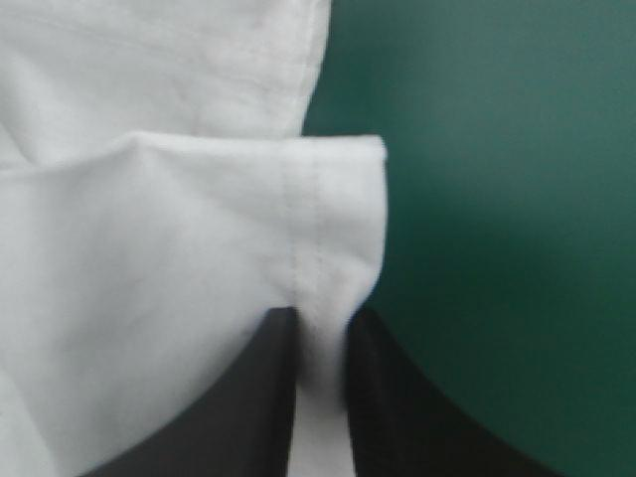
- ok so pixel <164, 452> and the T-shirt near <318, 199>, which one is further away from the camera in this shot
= T-shirt near <318, 199>
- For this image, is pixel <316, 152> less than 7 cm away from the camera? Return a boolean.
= false
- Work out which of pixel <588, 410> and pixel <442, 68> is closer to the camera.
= pixel <442, 68>
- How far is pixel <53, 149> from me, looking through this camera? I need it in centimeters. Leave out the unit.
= 12.5
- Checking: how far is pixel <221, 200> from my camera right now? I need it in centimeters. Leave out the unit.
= 12.5
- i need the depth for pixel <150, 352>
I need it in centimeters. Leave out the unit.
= 13.8
